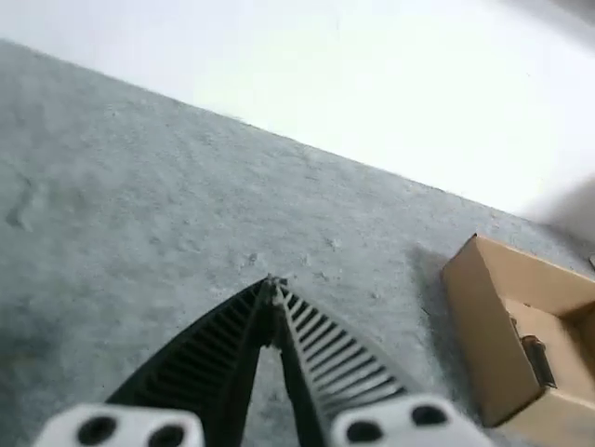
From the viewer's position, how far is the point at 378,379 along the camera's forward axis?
0.087m

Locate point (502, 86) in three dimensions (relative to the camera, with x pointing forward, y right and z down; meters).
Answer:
(0.464, 0.226, -0.151)

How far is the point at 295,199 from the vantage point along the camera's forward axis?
38.2 cm

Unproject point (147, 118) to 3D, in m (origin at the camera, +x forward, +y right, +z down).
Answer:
(0.384, -0.138, -0.096)

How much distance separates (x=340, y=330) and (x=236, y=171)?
0.291 m

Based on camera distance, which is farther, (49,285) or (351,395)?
(49,285)

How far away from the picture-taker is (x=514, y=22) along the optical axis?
1.385 ft

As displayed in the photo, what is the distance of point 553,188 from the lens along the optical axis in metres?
0.564

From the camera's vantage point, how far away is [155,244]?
0.275 meters

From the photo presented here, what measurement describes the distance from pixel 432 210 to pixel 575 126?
0.212 metres

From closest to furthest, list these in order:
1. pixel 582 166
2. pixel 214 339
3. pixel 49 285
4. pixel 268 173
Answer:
1. pixel 214 339
2. pixel 49 285
3. pixel 268 173
4. pixel 582 166

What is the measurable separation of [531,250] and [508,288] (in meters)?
0.151

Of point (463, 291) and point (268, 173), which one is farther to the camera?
point (268, 173)

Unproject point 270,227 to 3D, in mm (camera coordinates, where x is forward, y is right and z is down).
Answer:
(336, -22, 3)

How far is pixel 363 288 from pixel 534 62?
12.87 inches

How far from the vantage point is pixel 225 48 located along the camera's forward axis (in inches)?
16.15

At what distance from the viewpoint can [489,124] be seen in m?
0.492

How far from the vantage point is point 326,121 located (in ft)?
1.536

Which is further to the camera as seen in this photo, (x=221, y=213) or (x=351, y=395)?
(x=221, y=213)

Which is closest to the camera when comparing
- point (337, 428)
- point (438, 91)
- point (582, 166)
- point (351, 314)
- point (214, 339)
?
point (337, 428)

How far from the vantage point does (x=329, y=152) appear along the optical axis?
481 millimetres

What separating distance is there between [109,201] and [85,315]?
0.095m

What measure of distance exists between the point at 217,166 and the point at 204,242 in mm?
101
